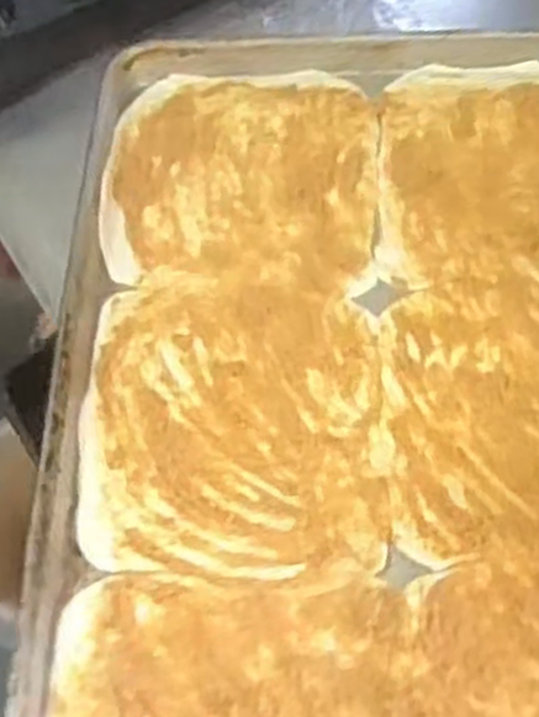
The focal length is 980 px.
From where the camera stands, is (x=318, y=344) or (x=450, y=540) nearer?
(x=450, y=540)

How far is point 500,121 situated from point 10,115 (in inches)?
16.42

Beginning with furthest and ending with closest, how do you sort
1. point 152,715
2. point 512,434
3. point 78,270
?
point 78,270
point 512,434
point 152,715

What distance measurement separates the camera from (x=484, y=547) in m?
0.555

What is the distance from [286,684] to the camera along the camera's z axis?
1.732 ft

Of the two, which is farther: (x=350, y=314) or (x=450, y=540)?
(x=350, y=314)

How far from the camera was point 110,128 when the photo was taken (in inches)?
28.97

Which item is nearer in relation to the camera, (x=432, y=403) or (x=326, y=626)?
(x=326, y=626)

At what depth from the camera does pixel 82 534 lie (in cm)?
58.4

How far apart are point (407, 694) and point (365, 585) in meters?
0.064

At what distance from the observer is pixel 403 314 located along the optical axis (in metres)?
0.637

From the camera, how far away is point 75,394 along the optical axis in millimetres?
623

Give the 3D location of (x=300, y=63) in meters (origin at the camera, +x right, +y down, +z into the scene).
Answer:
(0.025, -0.227, 0.758)

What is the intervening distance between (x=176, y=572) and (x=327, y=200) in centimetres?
28.2

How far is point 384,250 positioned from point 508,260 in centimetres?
8.5

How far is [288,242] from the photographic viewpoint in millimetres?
683

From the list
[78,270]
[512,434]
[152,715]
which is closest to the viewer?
[152,715]

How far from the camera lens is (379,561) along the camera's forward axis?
55.6 cm

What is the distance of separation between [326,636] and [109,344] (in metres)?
0.239

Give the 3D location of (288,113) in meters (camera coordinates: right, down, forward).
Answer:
(0.015, -0.180, 0.729)

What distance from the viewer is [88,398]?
0.629m

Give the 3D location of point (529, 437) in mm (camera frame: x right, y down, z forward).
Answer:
(159, 49, 585)

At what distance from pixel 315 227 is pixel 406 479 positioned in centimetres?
20.1
